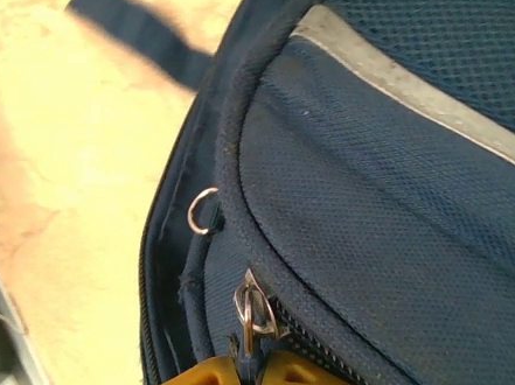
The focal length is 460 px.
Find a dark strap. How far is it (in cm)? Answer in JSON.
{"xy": [139, 32], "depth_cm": 25.7}
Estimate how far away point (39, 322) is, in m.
0.236
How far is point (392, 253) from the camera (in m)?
0.082
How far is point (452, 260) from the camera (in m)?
0.080
